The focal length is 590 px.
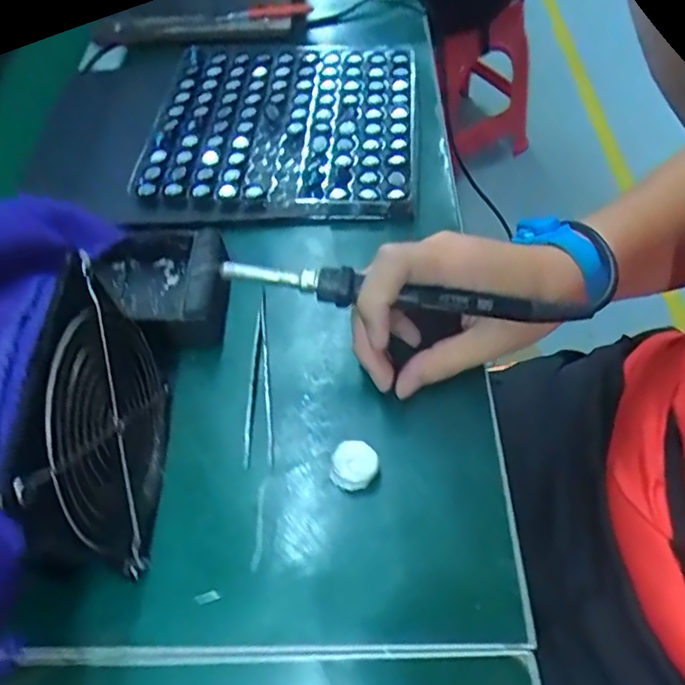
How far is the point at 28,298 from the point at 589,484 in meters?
0.42

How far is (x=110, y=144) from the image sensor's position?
0.51m

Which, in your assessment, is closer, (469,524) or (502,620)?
(502,620)

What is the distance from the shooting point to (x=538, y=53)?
1516 mm

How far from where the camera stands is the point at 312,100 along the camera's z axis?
1.637ft

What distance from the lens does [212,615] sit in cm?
28.8

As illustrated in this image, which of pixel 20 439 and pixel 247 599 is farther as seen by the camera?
pixel 247 599

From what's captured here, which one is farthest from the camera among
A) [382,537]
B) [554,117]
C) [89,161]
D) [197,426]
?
[554,117]

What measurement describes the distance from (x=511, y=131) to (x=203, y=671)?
1.44m

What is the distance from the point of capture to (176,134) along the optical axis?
0.48 meters

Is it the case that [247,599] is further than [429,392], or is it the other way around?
[429,392]

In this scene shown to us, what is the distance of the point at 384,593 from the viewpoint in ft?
0.96

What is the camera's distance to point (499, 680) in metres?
0.26

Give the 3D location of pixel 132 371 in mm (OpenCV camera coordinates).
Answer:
(-110, 15, 310)

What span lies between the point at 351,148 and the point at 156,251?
172 millimetres

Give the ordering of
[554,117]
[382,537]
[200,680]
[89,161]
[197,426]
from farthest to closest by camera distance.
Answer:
[554,117] > [89,161] > [197,426] > [382,537] > [200,680]

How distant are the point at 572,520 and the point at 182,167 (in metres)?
0.41

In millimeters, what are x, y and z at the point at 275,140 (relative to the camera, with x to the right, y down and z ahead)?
(-55, -164, 481)

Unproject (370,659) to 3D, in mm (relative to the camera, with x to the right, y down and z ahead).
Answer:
(13, 146, 272)

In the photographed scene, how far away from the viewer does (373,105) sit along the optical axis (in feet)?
1.61

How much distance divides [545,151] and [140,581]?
1.58 meters

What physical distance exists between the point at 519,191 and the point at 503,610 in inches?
57.31

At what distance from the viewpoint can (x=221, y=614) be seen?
288 mm
